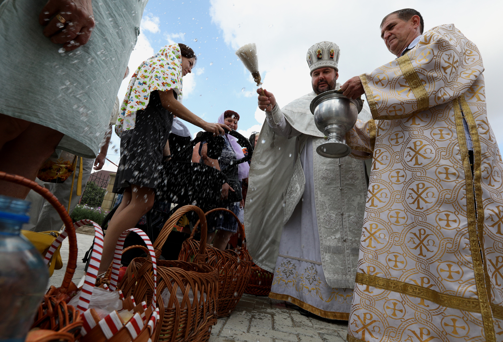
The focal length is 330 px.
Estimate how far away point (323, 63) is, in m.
2.214
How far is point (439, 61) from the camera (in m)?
1.301
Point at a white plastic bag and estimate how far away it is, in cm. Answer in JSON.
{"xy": [101, 300], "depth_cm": 83.5}
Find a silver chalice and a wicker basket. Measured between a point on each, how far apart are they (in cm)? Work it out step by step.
Silver chalice: pixel (335, 121), depth ≈ 149.8 cm
Wicker basket: pixel (225, 267), depth ≈ 153.2 cm
Gap in the image plane ≈ 84.0 cm
Depth gap = 153.2 - 149.8 = 3.4 cm
Distance = √(gap in the image plane² + depth gap²) = √(84.0² + 3.4²) = 84.1 cm
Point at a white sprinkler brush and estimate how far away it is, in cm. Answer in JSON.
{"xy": [250, 62], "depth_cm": 159.9}
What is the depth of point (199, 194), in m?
1.860
